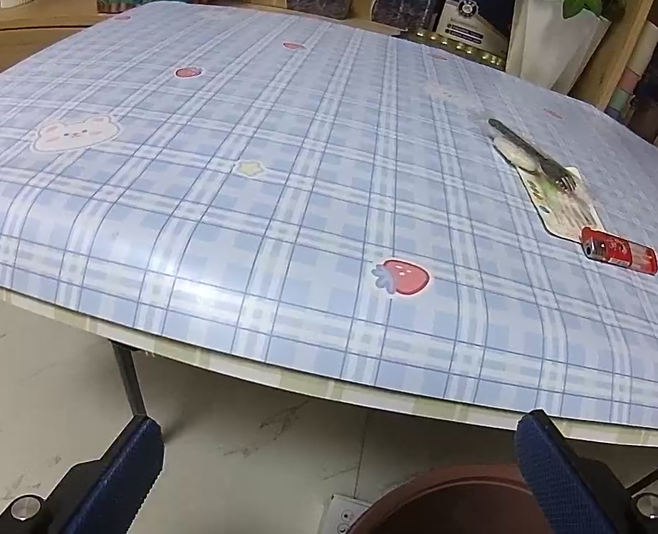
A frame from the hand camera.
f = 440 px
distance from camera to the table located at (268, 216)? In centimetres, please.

24

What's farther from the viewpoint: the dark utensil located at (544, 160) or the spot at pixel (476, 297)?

dark utensil located at (544, 160)

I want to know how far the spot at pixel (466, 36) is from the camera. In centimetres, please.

82

